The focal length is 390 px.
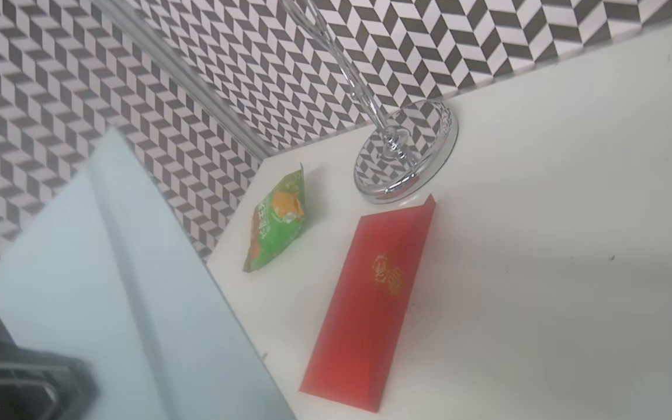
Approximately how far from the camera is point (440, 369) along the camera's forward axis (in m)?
0.314

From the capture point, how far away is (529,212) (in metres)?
0.354

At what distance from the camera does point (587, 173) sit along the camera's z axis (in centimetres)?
34.3

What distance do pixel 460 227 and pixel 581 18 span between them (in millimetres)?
225

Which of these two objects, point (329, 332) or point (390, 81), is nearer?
point (329, 332)

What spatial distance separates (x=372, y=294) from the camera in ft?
1.316

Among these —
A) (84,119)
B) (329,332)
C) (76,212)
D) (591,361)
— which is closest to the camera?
(76,212)

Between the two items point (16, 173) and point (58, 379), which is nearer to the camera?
point (58, 379)

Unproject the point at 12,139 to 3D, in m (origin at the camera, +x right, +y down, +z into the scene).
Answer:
(-0.492, -0.099, 0.568)

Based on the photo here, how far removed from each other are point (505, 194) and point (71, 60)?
67.3 centimetres

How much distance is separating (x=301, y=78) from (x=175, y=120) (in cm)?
26.9

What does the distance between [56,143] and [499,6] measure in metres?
0.647

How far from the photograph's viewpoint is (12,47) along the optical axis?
576mm

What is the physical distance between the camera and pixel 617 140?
345 millimetres

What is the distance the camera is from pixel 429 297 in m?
0.364

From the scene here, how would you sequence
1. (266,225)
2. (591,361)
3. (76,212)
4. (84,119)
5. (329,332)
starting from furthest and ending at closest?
(84,119) > (266,225) > (329,332) > (591,361) > (76,212)

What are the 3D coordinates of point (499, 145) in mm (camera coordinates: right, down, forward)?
(164, -58, 424)

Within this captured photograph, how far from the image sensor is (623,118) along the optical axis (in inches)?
13.95

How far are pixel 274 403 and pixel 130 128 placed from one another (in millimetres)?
714

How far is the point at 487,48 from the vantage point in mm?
490

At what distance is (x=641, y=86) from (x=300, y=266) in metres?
0.380

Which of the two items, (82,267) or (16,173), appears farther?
(16,173)

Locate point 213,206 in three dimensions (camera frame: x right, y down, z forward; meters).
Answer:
(-0.253, -0.003, 0.794)
